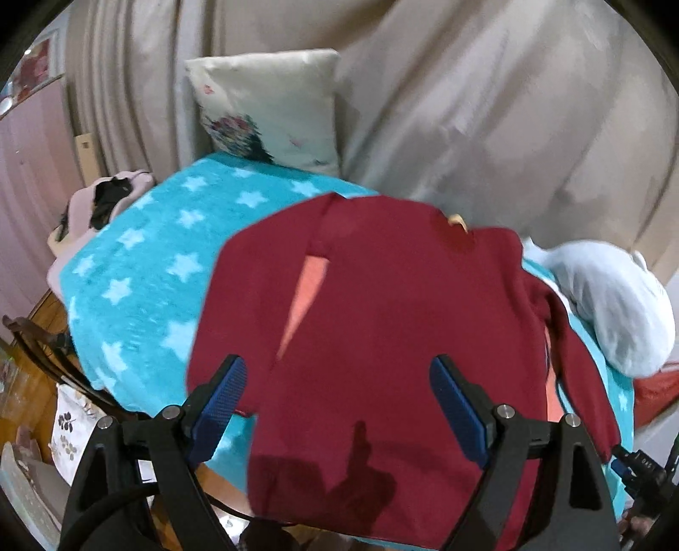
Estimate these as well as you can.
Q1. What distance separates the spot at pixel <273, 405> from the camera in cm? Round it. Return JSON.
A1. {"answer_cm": 21}

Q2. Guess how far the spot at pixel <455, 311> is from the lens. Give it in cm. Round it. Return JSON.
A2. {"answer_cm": 31}

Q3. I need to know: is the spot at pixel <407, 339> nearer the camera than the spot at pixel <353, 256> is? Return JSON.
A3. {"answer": true}

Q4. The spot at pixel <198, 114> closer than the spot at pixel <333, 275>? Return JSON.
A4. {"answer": false}

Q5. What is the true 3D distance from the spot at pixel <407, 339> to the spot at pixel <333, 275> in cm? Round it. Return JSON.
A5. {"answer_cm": 11}

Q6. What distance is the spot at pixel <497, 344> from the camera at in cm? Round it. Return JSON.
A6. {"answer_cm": 28}

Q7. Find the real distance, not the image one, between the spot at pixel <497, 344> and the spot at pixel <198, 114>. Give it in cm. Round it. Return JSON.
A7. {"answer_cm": 76}

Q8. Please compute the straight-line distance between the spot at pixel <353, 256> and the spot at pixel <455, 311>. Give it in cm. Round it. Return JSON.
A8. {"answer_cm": 15}

